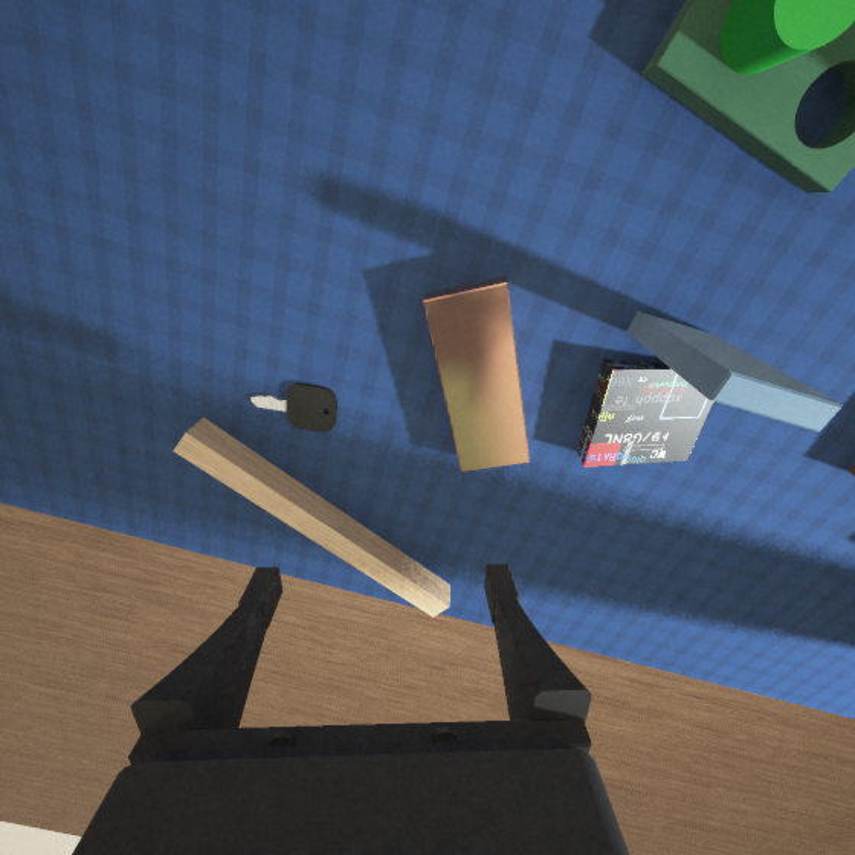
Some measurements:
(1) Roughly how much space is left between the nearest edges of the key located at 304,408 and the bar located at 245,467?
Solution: ~3.0 centimeters.
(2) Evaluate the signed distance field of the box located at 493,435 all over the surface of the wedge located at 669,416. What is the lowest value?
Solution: ~2.8 centimeters.
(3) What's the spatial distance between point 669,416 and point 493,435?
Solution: ~9.0 centimeters.
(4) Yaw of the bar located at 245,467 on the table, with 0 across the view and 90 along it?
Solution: ~42 degrees.
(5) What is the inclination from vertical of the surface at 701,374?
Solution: ~0 degrees.
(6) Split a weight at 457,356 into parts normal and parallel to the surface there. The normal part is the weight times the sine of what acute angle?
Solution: ~90 degrees.
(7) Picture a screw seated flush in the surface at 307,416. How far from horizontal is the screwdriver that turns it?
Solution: ~90 degrees.
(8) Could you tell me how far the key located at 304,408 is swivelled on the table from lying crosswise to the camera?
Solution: ~8 degrees.
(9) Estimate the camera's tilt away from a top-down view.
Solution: ~30 degrees.
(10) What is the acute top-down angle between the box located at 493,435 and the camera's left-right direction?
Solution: ~77 degrees.
